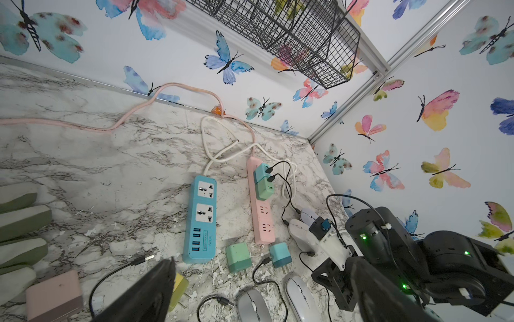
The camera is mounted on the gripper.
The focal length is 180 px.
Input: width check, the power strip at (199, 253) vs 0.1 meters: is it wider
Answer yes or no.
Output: No.
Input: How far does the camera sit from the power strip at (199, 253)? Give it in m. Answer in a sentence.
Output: The camera depth at the power strip at (199, 253) is 0.311 meters.
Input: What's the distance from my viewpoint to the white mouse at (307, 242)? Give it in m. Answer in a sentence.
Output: The white mouse at (307, 242) sits 0.486 meters from the camera.
